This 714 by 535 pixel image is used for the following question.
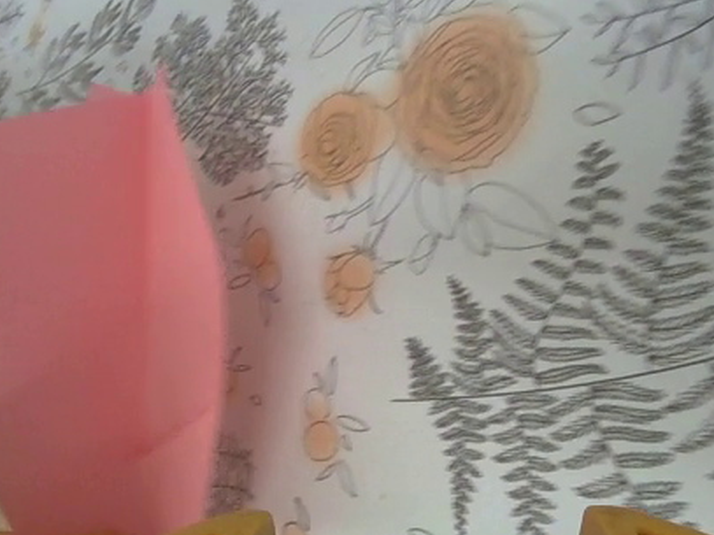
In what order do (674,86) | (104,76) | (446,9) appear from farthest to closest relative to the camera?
(104,76) → (446,9) → (674,86)

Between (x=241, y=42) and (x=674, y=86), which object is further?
(x=241, y=42)

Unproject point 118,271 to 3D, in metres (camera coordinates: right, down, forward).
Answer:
(-0.069, 0.001, 0.207)

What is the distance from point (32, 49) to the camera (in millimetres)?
323

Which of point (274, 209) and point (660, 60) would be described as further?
point (274, 209)

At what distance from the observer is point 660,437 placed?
129 mm

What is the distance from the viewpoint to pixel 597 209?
0.464 ft

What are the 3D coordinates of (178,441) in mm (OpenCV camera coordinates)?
(-49, 48, 194)

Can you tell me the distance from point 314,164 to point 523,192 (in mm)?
68

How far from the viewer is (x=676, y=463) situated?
127mm

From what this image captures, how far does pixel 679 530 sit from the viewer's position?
78 mm

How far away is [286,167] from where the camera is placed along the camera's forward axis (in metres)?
0.206

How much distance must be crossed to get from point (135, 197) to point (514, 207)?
0.116 metres

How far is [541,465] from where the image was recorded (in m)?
0.146

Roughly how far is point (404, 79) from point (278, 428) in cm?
10.4

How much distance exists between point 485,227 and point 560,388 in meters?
0.041

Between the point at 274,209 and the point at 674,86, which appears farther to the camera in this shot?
the point at 274,209

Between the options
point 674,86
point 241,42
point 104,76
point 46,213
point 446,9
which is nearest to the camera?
point 674,86

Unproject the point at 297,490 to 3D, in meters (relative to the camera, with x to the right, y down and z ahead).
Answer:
(-0.017, 0.063, 0.194)

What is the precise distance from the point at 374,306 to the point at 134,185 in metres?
0.084

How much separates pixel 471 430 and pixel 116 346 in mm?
108

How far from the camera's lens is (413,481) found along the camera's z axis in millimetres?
168

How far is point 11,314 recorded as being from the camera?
0.625 feet
